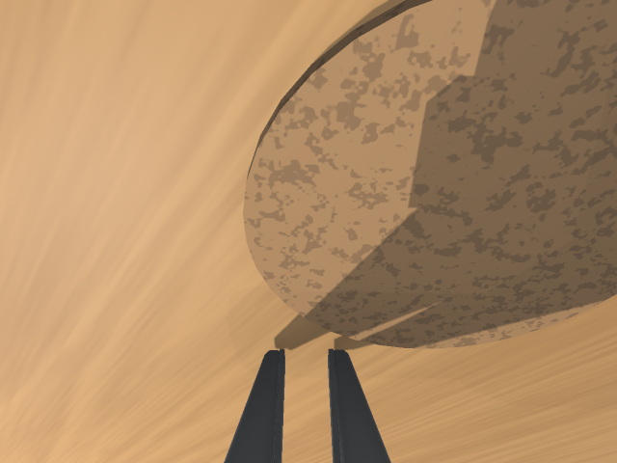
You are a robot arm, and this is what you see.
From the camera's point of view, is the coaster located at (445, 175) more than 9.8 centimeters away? nope
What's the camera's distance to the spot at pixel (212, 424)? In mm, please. 168 millimeters
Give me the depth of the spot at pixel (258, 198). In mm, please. 79 millimeters
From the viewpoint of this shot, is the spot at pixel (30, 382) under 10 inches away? yep
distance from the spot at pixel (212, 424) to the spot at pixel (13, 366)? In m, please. 0.076 meters
